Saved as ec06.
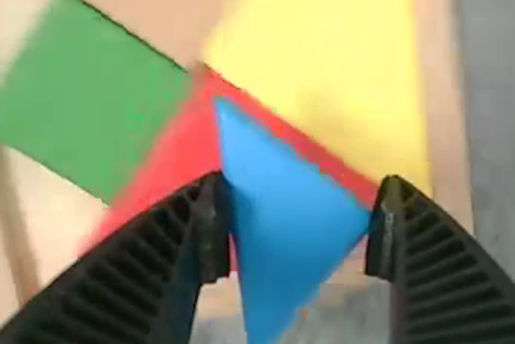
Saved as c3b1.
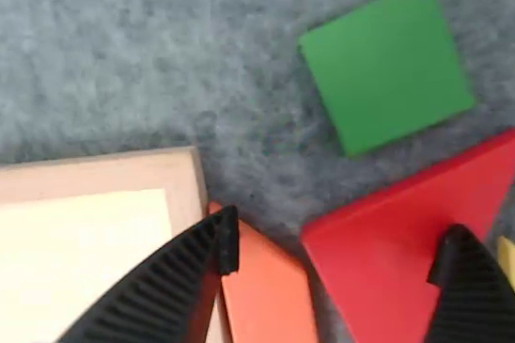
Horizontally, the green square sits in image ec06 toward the left.
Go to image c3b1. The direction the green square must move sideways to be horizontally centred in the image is left.
